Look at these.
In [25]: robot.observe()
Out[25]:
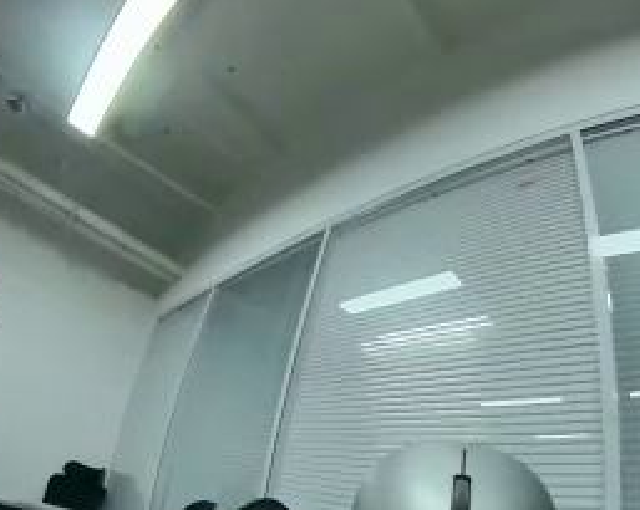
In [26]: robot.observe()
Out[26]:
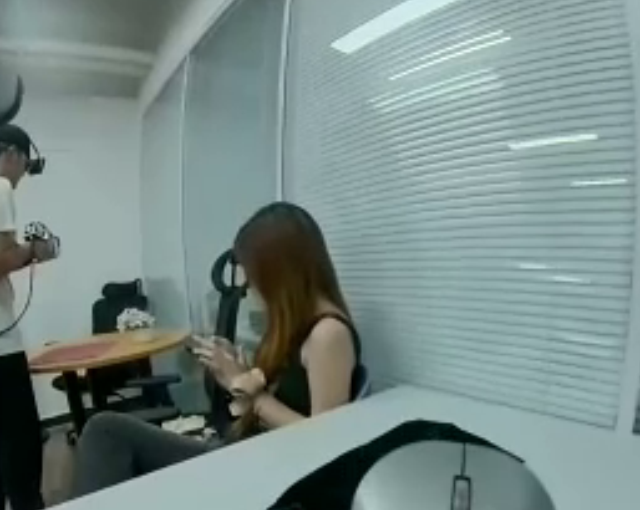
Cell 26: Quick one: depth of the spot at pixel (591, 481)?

1.1ft.

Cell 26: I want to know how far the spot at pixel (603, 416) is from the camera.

1.7ft.

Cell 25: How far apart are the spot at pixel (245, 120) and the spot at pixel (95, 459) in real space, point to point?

9.0ft.

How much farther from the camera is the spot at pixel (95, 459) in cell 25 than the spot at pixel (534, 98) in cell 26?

6.4ft.

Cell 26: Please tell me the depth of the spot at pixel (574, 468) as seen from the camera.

1.3ft.

